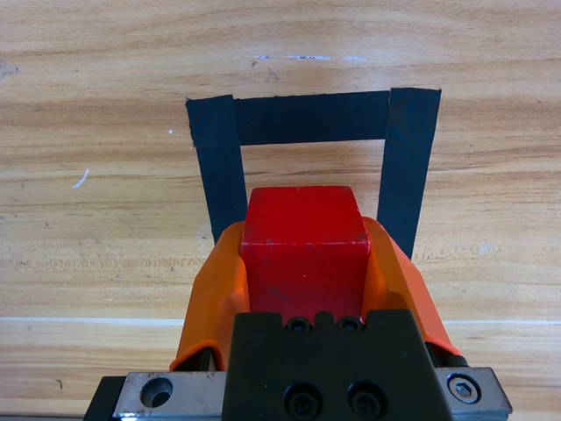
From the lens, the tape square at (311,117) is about 14.3 centimeters away.
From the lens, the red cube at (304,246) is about 10.8 centimeters away.
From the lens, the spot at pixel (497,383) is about 6.8 centimeters away.
